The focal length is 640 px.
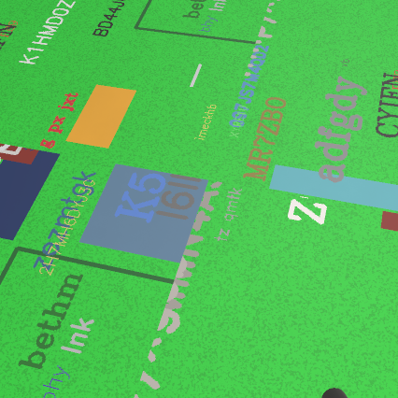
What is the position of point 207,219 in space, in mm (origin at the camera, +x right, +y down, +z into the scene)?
(6, 15, 450)

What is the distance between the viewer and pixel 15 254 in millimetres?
439

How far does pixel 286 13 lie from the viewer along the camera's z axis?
596mm

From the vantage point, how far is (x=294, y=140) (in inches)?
19.44

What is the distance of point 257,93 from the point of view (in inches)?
20.82

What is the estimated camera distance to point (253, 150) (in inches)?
19.28

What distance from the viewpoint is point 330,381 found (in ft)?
1.222

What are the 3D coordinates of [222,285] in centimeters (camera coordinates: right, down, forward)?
(1.5, 5.6, 41.6)

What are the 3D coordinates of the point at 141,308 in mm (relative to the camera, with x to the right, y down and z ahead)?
(-37, 70, 408)

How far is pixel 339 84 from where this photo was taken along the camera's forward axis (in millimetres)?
531

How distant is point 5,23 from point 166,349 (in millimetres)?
377

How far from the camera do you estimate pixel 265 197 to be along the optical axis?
18.11 inches

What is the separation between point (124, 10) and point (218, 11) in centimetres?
9.1

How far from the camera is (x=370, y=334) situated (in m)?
0.390
